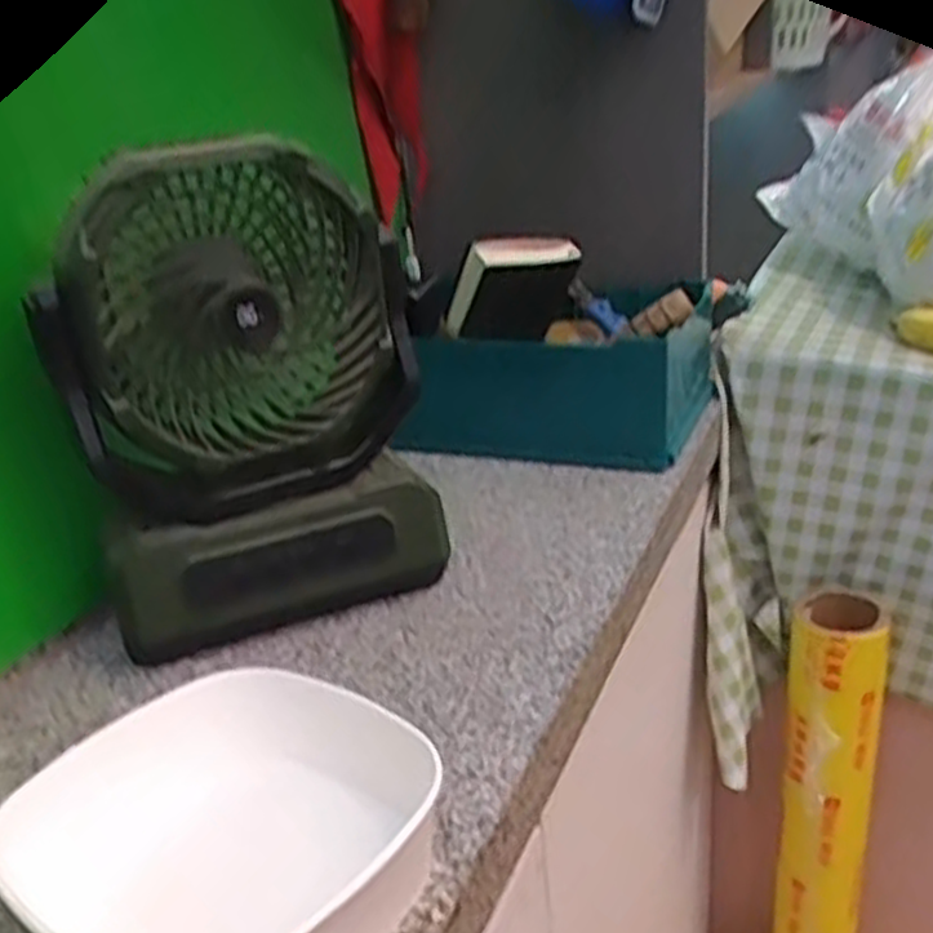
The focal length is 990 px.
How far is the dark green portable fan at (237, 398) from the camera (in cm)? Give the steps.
Edge pixels: (171, 146), (309, 619)
Real size ≈ 29.9 cm
Size in the image = √((309 - 171)² + (619 - 146)²) = 493 px
Depth = focal length × real size / size in the image = 990 × 29.9 / 493 = 60.0 cm
